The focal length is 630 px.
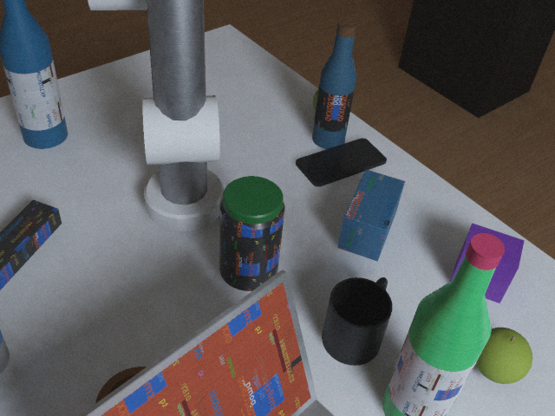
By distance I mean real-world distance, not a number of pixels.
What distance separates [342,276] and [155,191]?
313 millimetres

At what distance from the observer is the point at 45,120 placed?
1039mm

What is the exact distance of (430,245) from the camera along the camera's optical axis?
3.206 ft

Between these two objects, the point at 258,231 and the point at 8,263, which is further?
the point at 8,263

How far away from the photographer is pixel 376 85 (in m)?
2.630

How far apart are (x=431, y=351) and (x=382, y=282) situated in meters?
0.194

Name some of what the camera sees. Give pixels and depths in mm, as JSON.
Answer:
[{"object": "box", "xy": [370, 215], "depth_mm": 917}, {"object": "phone", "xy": [340, 162], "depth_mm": 1092}, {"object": "bottle", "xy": [336, 89], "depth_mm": 1041}]

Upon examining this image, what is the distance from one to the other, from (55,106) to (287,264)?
0.473m

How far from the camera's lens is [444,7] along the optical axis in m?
2.419

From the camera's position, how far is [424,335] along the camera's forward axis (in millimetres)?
634

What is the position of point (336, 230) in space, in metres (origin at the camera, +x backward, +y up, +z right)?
(-0.985, -0.036, 0.092)

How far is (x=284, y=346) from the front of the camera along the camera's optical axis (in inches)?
27.60

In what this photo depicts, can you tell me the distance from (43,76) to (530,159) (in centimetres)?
188.2

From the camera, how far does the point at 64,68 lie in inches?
100.93

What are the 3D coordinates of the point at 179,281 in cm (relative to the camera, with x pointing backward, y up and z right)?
(-89.3, -10.4, -13.9)

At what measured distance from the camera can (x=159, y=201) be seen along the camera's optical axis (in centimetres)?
95.5

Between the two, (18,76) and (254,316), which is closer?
(254,316)

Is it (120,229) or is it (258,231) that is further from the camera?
(120,229)
